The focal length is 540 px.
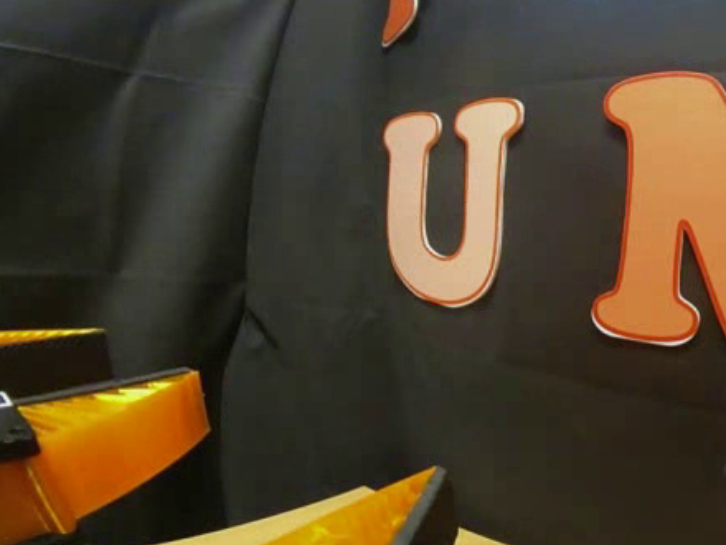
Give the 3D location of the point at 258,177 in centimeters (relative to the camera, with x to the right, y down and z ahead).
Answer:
(-19.3, -18.0, 91.8)

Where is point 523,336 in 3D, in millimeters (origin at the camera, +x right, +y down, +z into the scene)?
(185, 86, 595)

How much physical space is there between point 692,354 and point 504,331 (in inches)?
9.28

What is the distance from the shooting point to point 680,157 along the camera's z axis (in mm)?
427

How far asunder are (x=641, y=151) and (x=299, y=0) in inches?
28.49

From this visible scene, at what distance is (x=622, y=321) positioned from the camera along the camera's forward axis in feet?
1.601

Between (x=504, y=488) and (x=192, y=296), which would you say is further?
(x=192, y=296)

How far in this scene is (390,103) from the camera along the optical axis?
78.6cm

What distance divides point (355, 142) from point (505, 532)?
2.295 feet

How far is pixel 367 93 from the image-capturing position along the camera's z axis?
32.76 inches

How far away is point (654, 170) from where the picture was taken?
45.0 centimetres

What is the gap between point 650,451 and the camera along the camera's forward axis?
46.9 centimetres

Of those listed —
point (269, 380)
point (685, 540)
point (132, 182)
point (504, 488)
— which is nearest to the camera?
point (685, 540)

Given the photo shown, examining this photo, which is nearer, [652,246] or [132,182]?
[652,246]

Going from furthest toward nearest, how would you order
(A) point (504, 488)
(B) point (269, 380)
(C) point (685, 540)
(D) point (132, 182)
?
(B) point (269, 380)
(D) point (132, 182)
(A) point (504, 488)
(C) point (685, 540)

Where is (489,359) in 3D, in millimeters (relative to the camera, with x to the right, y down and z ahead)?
(153, 123, 640)

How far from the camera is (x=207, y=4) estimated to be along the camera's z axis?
2.645 feet

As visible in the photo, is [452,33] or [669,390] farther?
[452,33]

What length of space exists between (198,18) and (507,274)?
0.717 m

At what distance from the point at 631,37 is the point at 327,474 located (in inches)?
35.58

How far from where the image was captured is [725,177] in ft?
1.285

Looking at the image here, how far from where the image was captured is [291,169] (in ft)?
2.870

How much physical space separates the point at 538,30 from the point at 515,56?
49mm
